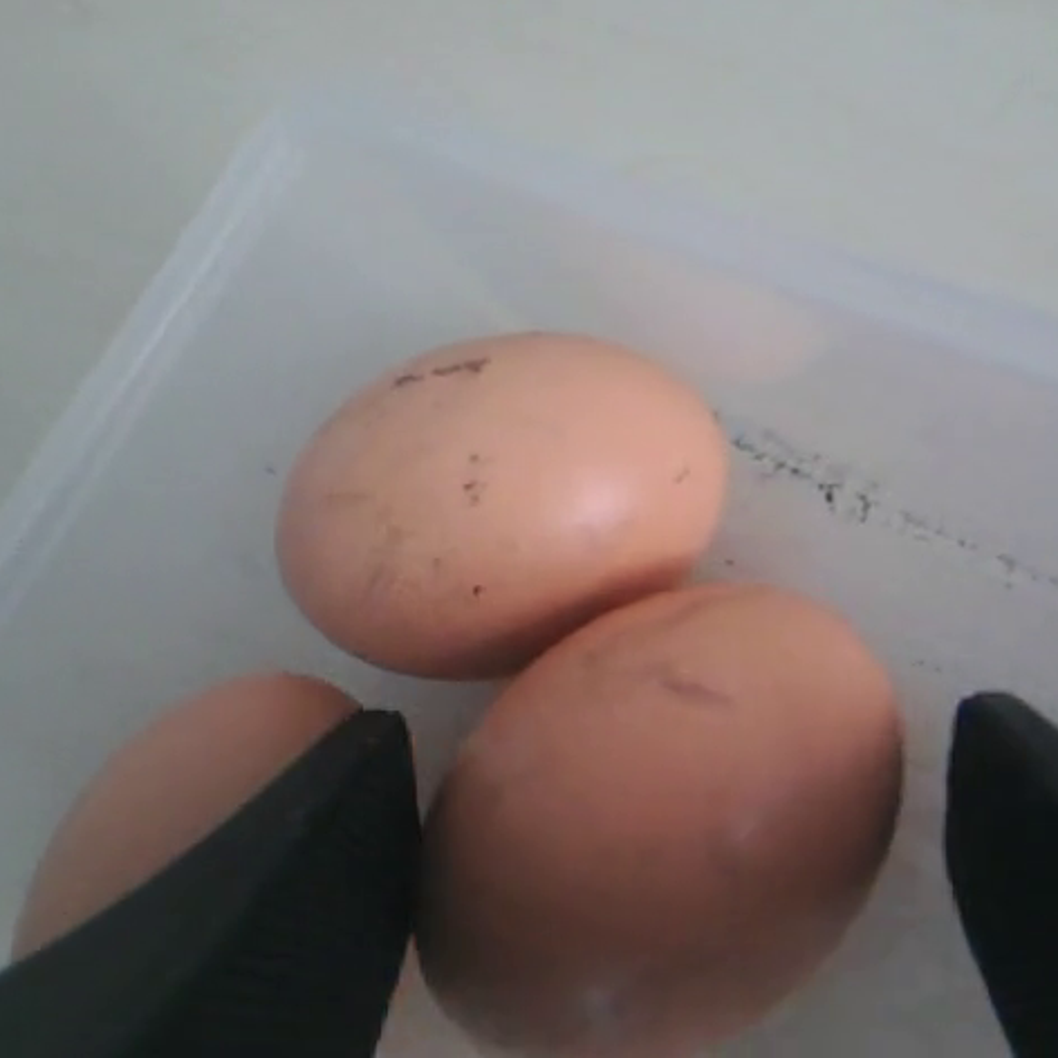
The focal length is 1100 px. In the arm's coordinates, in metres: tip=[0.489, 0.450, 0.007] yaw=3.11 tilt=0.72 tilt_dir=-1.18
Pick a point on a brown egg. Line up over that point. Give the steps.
Brown egg: at (660, 828)
Going straight down, the gripper lands at: (678, 788)
Offset right in the picture ~ 0.005 m
Offset up in the picture ~ -0.004 m
Picture right, in the arm's axes = (cos(yaw), sin(yaw)) = (cos(3.11), sin(3.11)) = (-1.000, 0.032)
Picture up, in the arm's axes = (-sin(yaw), cos(yaw)) = (-0.032, -1.000)
Move = offset right * picture right + offset up * picture up = 0.005 * (-1.000, 0.032) + (-0.004) * (-0.032, -1.000) = (-0.005, 0.004) m
New position = tip + move = (0.489, 0.450) + (-0.005, 0.004) = (0.484, 0.454) m
Length of the move = sqrt((-0.005)**2 + 0.004**2) = 0.006 m
Lined up before the move (within 0.02 m)? 0.006 < 0.02, so yes
